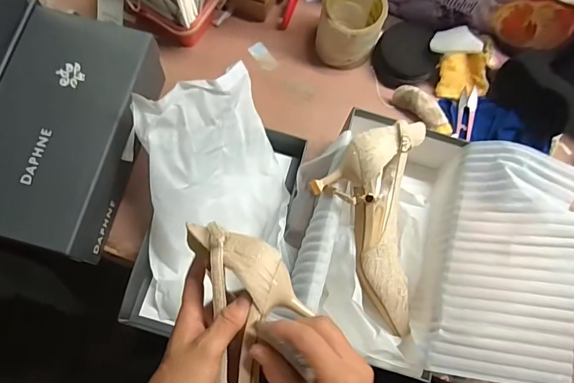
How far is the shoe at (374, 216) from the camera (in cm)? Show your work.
Edge pixels: (418, 121), (399, 338)
True size across the view ≈ 25.8 cm
Apparent size = sqrt((418 - 399)^2 + (338 - 121)^2) = 218 px
Focal length ≈ 410 px
Depth = focal length * true size / apparent size = 410 * 25.8 / 218 = 48.5 cm
